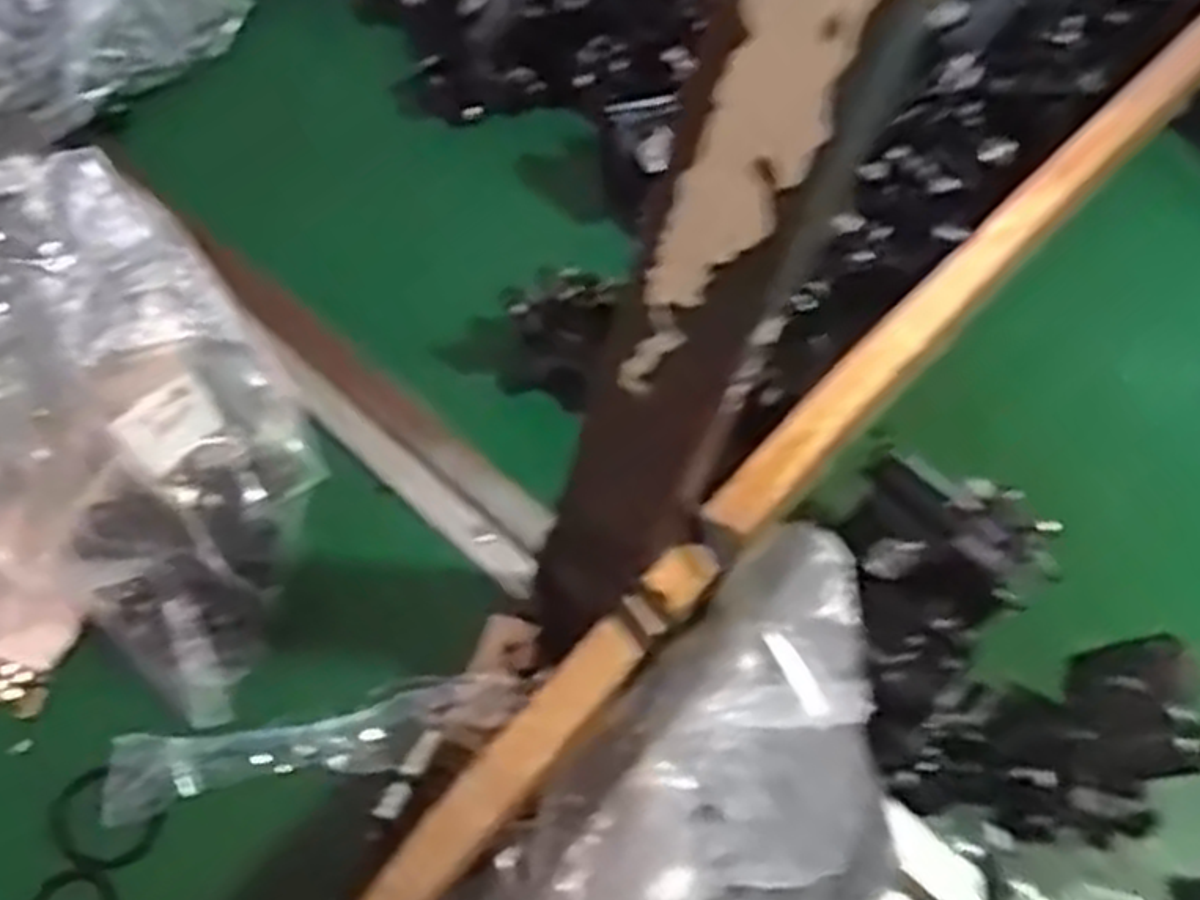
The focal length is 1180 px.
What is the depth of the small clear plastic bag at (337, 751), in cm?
46.1
